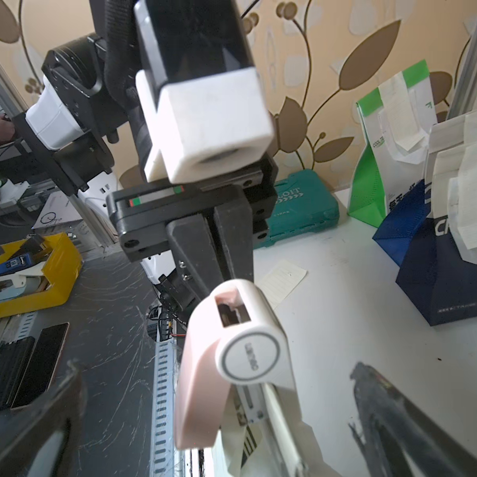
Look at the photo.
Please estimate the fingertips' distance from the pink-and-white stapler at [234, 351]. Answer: 1.6 centimeters.
